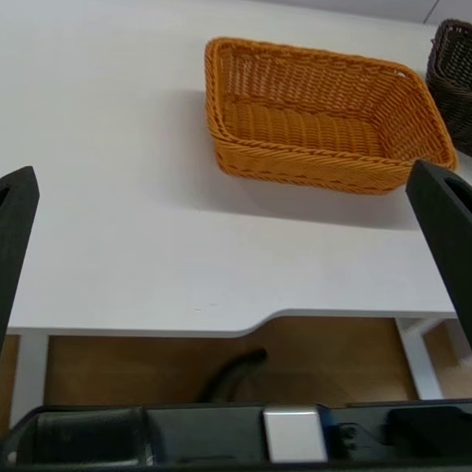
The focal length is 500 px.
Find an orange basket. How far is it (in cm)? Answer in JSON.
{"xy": [324, 121], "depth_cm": 68.6}
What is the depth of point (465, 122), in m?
0.67
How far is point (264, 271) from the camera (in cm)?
53.1
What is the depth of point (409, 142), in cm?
62.6
